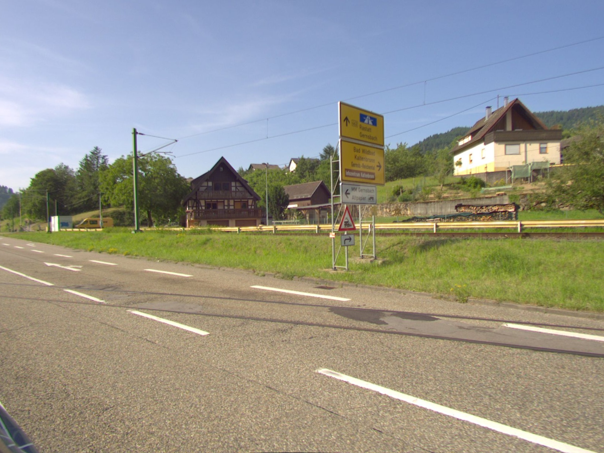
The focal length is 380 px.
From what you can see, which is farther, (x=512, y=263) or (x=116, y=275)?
(x=116, y=275)

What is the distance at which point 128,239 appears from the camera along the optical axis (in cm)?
2416

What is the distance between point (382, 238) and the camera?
1405 centimetres

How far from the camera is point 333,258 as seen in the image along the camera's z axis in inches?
508

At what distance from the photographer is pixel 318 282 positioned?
33.6 ft

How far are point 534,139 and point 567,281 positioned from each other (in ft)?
168

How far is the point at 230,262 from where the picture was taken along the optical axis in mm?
13761

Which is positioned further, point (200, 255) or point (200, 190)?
point (200, 190)

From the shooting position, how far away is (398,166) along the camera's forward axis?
6328 centimetres

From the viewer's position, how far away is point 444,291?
8.09 m

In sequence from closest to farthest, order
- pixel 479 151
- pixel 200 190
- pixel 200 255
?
1. pixel 200 255
2. pixel 200 190
3. pixel 479 151

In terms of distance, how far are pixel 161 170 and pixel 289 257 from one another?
49.9 meters

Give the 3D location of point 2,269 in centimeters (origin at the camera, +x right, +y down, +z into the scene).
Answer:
(-1125, 158, 1386)

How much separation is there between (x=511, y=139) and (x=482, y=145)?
4114mm

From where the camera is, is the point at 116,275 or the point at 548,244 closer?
the point at 548,244

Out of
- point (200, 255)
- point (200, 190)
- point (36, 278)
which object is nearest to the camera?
point (36, 278)

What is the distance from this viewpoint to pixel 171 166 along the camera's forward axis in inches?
2347

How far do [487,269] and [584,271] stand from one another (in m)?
1.90

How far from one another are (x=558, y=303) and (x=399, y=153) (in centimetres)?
6269

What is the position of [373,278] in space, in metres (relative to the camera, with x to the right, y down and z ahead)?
(1.87, 1.30, 9.84)

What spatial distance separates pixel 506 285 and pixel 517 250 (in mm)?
2253

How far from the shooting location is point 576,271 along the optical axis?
27.8ft

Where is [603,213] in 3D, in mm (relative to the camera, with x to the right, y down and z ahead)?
(21808, -937, 27740)
